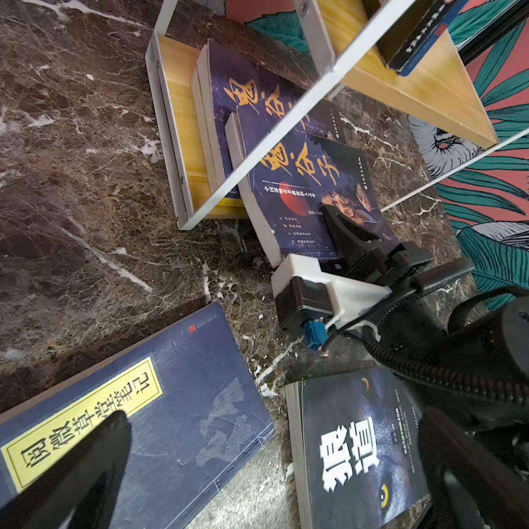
**Whether the purple book at [247, 87] is to the gripper's right. Yes or no?**
No.

**In the wrist camera's image, what's the vertical gap between the purple book at [247, 87] and the gripper's pointing direction?**
Up 9.6cm.

**How far off are the gripper fingertips from the navy book at [179, 382]?**
Approx. 17.8cm.

**What is the remaining forward travel for the fingers to reach the purple book at [247, 87]?**
Approx. 28.5cm.

